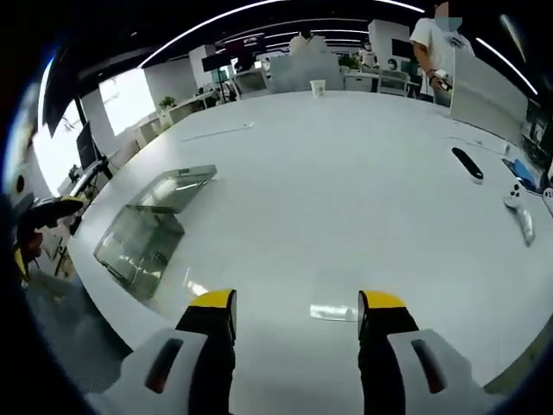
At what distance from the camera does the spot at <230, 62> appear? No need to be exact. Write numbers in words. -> two hundred seventy-six centimetres
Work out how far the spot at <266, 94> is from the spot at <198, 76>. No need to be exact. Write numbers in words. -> four hundred seventy-seven centimetres
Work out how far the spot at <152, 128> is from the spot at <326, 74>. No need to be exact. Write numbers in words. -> four hundred fifty-five centimetres
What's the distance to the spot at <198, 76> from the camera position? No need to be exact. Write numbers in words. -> four hundred twenty-four centimetres
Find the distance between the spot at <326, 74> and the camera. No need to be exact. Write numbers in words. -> ninety-two centimetres
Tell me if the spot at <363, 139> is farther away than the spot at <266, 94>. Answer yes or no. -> no
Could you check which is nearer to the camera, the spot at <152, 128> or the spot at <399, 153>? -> the spot at <399, 153>
